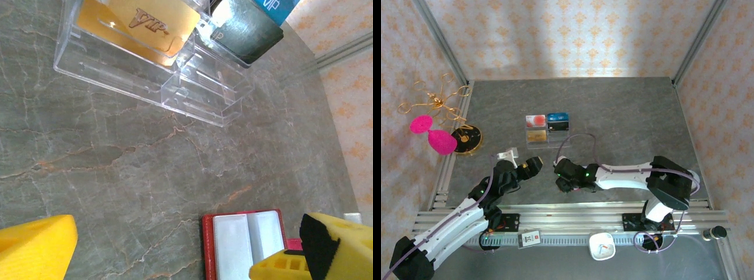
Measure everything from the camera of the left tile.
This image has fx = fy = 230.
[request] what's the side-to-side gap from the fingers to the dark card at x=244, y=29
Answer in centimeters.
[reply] 6 cm to the right
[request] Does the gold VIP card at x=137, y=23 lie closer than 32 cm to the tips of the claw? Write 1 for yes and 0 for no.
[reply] 1
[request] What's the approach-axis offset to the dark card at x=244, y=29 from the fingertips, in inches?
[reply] 7 in
